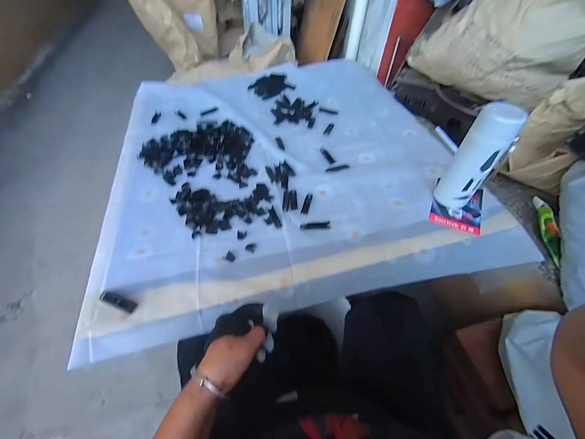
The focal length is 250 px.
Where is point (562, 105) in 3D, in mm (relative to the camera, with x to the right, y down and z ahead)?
(656, -276, 605)

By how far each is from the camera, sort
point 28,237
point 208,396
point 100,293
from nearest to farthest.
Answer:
point 208,396 → point 100,293 → point 28,237

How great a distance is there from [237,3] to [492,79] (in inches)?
53.71

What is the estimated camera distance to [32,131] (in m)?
1.324

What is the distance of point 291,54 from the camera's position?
1197mm

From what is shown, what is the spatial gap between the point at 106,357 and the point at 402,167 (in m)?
0.739

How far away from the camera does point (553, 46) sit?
1.943ft

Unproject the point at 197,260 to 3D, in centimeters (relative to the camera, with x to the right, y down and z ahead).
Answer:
(-19.2, 8.2, 50.6)

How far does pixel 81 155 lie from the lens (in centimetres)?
130.6

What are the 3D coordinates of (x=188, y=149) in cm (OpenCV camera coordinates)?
(-29.0, -19.6, 70.0)

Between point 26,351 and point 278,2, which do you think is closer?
point 26,351

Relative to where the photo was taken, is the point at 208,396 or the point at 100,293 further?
the point at 100,293

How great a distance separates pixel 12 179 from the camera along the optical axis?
119.8 cm

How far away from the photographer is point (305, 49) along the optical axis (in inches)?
55.71

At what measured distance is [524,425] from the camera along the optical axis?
412 mm

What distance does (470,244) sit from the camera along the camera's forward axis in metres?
0.515

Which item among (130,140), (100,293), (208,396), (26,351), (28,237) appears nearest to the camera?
(208,396)

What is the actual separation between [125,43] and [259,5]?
140.7 cm

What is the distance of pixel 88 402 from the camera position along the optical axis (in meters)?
0.752

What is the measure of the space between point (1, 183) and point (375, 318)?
5.723 feet

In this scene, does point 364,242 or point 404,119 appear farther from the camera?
point 404,119

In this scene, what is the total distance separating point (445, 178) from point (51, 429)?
4.040ft

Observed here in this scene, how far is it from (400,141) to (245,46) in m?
1.030
